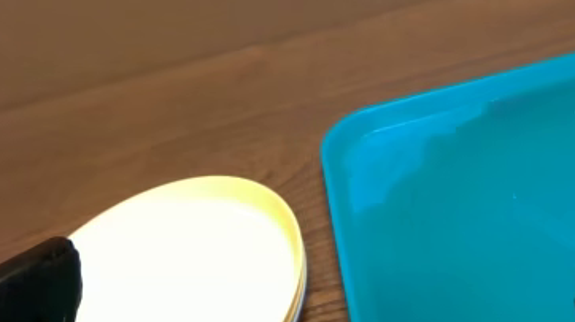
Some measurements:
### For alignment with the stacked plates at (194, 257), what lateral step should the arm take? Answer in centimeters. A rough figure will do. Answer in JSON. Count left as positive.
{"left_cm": 9}

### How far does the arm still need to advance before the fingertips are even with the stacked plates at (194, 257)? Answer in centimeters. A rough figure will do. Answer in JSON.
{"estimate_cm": 17}

